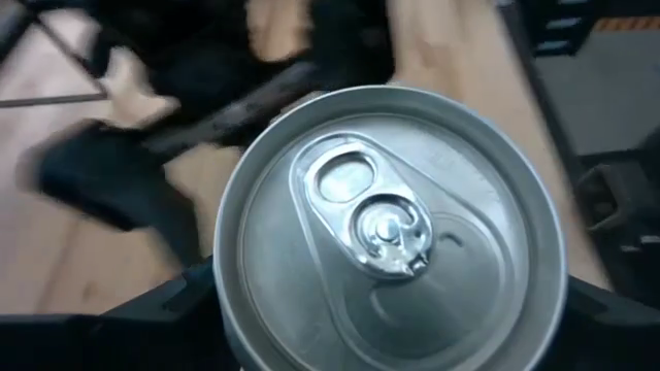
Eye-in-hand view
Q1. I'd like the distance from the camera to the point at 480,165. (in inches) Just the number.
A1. 3.1

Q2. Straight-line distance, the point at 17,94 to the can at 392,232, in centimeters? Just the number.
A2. 63.3

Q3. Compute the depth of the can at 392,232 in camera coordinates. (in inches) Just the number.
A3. 2.9

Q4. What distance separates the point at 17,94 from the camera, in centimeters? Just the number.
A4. 47.5

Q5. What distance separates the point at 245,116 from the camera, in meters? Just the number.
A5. 0.168

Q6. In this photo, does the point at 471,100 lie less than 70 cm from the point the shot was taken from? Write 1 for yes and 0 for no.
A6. 1

